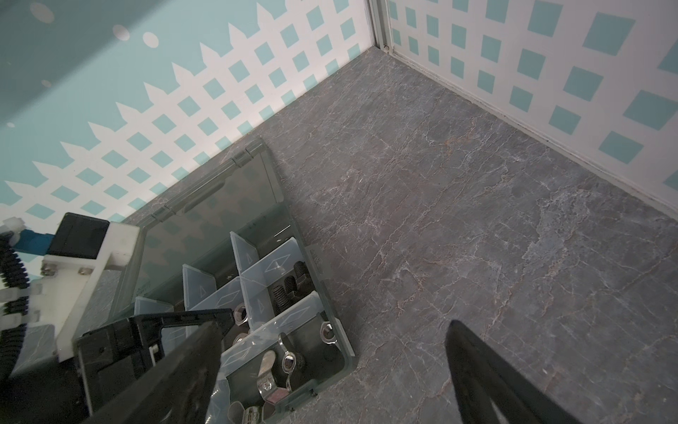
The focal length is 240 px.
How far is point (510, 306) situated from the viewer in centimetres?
21.7

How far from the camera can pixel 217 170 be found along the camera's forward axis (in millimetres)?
465

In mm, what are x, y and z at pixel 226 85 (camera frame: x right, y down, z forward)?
(-217, -223, 480)

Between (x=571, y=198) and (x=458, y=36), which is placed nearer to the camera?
(x=571, y=198)

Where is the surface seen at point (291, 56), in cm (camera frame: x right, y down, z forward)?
(-8.8, -28.8, 49.7)

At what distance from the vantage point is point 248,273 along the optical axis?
0.270m

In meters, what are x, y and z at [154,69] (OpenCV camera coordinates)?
(-0.316, -0.221, 0.418)

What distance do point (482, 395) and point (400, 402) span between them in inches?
6.72

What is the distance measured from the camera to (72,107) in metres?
0.405

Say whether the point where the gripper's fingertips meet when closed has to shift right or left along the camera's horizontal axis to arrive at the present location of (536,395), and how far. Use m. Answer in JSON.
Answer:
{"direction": "right", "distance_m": 0.052}

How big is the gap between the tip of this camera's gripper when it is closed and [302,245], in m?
0.177

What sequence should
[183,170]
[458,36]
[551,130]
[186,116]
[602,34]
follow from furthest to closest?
[183,170]
[186,116]
[458,36]
[551,130]
[602,34]

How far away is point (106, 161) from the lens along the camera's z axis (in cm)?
47.6

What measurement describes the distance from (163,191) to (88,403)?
1.690 feet

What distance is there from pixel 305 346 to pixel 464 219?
0.721 feet

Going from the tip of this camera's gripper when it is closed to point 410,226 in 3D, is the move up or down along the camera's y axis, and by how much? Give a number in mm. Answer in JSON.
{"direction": "up", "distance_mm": 25}

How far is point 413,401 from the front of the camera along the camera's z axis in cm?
20.8

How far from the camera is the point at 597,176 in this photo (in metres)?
0.243

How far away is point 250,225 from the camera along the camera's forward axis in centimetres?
31.6

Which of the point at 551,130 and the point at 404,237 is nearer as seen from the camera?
the point at 404,237

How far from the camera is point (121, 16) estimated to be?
0.364 meters

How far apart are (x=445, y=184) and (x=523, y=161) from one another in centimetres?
8.7

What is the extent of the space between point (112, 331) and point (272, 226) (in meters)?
0.193

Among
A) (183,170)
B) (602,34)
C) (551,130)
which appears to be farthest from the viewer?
(183,170)

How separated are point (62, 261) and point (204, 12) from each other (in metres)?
0.416

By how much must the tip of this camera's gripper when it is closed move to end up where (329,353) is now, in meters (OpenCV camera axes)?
(-0.003, 0.095, 0.152)

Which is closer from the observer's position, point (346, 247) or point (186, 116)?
point (346, 247)
